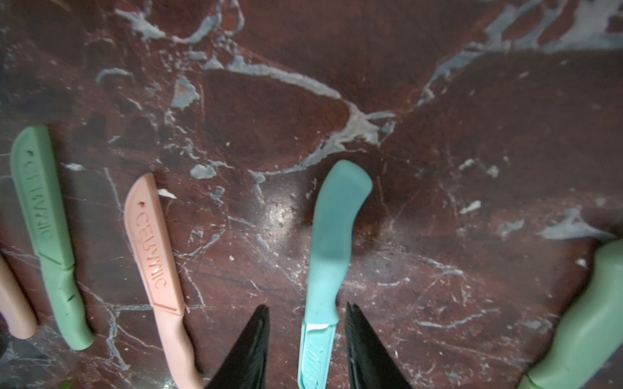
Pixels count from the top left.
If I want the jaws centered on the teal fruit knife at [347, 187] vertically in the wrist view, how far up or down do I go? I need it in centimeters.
up 5.0 cm
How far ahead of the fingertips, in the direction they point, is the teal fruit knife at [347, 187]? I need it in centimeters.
around 1.7 cm
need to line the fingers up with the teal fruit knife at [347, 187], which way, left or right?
right
